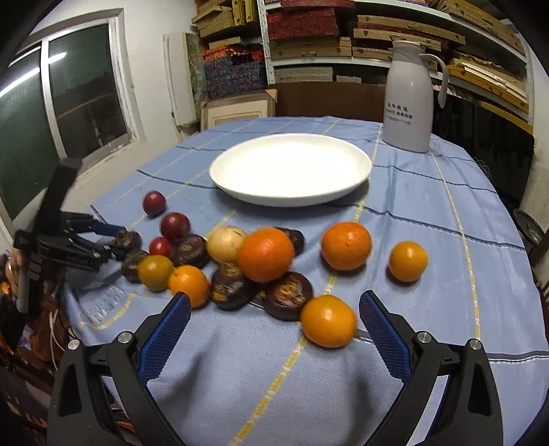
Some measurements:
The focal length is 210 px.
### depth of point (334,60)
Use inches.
Approximately 36.3 in.

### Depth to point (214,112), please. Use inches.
It's 54.4 in away.

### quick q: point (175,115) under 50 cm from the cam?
no

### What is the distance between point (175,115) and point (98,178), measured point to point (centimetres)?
About 73.8 cm.

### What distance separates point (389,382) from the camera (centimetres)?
Looks like 10.3 cm.

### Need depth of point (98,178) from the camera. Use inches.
Depth: 37.2 in.

